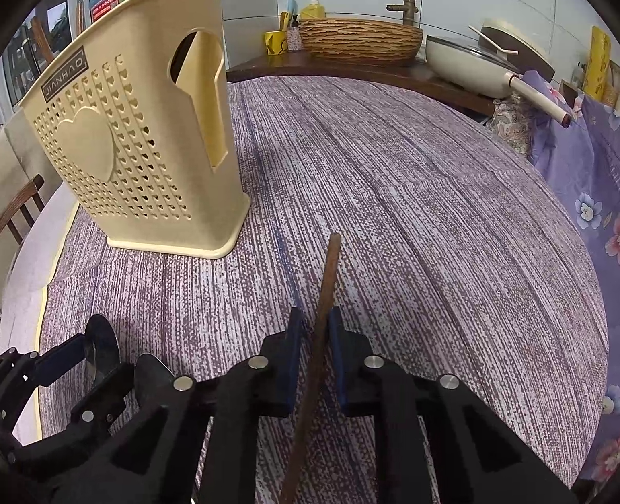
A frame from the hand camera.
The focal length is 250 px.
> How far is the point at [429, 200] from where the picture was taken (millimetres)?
About 183mm
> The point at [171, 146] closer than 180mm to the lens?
Yes
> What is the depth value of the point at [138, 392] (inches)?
About 3.5in
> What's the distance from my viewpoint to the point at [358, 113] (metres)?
About 0.288m
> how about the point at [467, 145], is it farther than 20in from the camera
No
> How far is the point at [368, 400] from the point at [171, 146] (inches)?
About 4.8in
